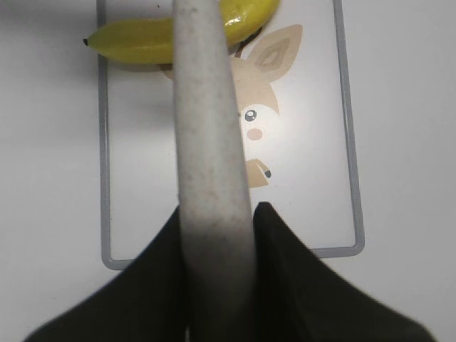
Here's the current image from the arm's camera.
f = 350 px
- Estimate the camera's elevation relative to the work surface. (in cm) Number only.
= 30.9
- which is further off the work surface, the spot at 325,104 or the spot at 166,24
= spot at 166,24
